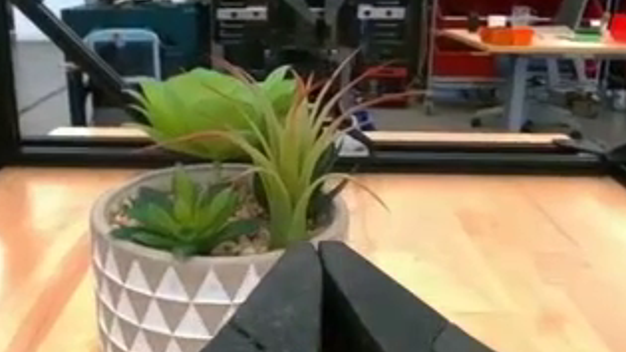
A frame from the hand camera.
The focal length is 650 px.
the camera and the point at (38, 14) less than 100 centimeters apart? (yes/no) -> yes
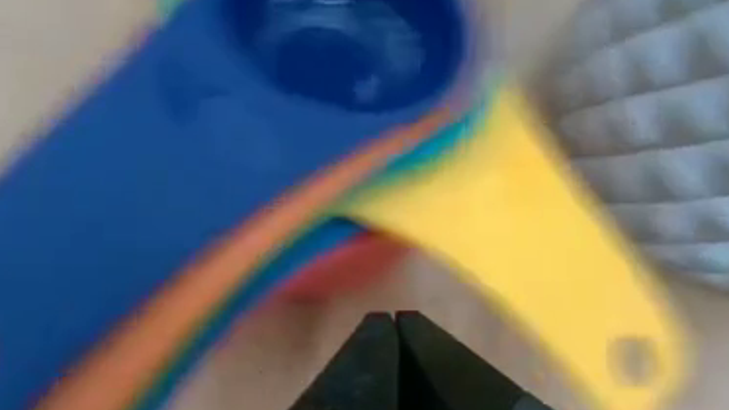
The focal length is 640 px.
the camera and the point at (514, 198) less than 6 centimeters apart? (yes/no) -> no
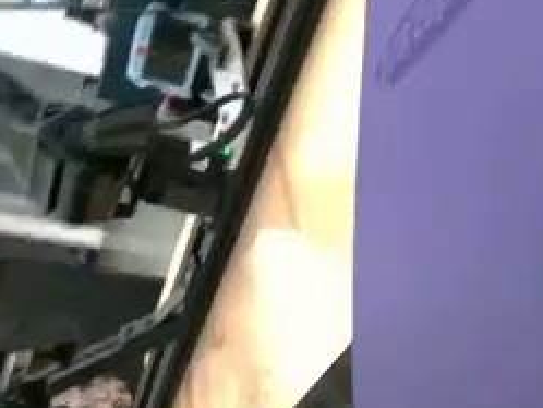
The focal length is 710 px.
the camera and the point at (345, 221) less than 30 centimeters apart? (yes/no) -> no
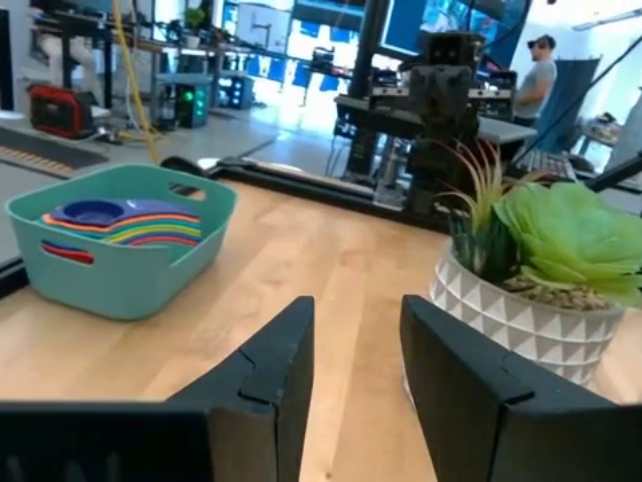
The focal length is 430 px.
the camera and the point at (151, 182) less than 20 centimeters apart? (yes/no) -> no
